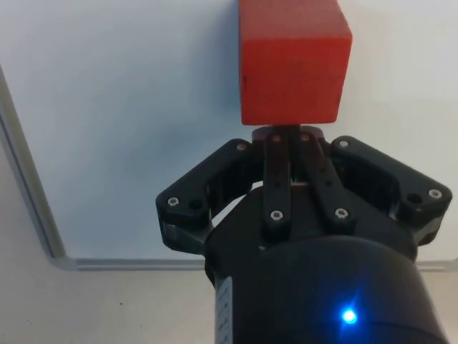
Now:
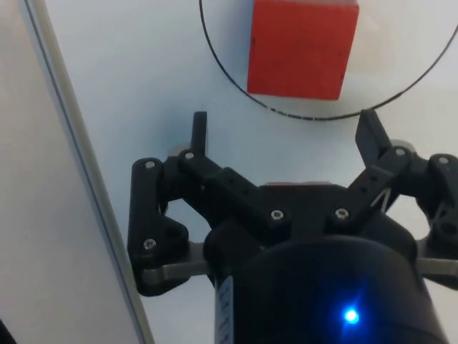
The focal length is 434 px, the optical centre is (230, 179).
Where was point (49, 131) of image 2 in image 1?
out of view
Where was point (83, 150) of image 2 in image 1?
out of view
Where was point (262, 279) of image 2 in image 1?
on the gripper
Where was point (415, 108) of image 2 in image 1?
out of view
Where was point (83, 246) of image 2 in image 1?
out of view
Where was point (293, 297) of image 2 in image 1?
on the gripper
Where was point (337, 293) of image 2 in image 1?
on the gripper
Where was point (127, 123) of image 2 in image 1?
out of view
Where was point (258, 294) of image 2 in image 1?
on the gripper
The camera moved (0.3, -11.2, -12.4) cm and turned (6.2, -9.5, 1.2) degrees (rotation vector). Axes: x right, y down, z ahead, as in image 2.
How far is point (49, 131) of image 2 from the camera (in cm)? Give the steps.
Same point in image 1: out of view, so can't triangulate
Estimated depth ~ 32.9 cm
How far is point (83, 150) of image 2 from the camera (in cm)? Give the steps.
Same point in image 1: out of view, so can't triangulate
Estimated depth ~ 33.1 cm
